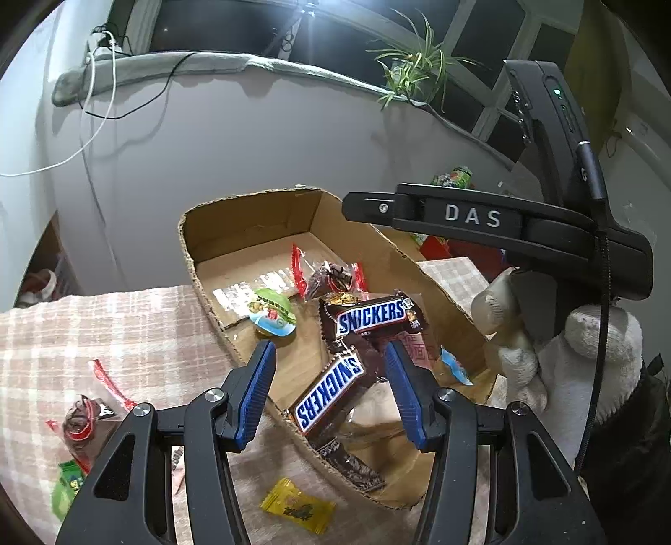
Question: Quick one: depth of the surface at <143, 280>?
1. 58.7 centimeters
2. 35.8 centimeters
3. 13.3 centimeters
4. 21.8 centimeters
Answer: 1

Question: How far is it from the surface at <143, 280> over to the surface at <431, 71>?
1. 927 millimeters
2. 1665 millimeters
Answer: 1

